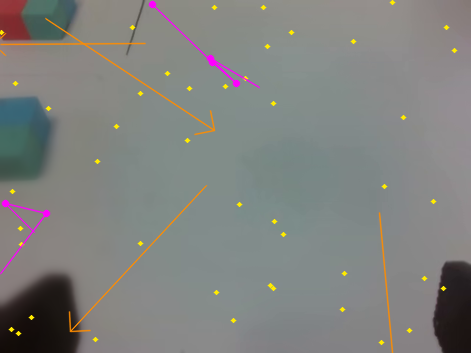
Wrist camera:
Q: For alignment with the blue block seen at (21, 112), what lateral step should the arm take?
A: Left 20.4cm.
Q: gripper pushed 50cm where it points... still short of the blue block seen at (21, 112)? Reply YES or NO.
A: NO.
